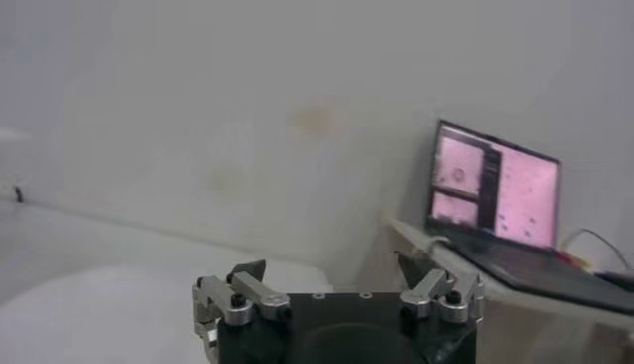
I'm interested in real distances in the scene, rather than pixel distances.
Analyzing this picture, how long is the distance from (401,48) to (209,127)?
18.31 inches

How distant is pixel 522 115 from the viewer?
0.821m

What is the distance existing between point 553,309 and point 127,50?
2.838ft

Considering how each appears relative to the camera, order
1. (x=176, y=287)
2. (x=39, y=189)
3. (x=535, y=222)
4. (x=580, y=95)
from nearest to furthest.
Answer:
(x=176, y=287), (x=39, y=189), (x=535, y=222), (x=580, y=95)

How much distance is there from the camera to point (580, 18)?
0.820 meters

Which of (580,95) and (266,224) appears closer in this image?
(266,224)

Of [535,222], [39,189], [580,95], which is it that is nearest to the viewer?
[39,189]

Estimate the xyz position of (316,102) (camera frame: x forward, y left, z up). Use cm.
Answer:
(72.5, 0.7, 19.0)

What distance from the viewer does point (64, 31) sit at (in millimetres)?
626

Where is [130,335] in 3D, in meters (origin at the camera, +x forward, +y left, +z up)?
(0.372, 0.218, -0.170)

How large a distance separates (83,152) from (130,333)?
44.8 centimetres

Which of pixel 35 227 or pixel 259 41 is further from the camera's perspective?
pixel 259 41

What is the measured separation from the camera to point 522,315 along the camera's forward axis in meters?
0.875

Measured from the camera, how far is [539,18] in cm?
79.8

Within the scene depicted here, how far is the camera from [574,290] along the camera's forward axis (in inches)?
19.53

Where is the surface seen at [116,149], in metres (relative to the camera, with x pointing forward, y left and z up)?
(0.662, 0.415, 0.078)

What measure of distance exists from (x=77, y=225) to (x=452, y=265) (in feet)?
2.229

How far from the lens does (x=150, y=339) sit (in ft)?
1.230

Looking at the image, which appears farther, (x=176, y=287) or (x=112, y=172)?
(x=112, y=172)

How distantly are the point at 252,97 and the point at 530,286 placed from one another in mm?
603

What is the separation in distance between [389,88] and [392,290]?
0.490m

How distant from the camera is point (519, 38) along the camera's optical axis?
0.793 m

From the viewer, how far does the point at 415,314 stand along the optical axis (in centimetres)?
15.1
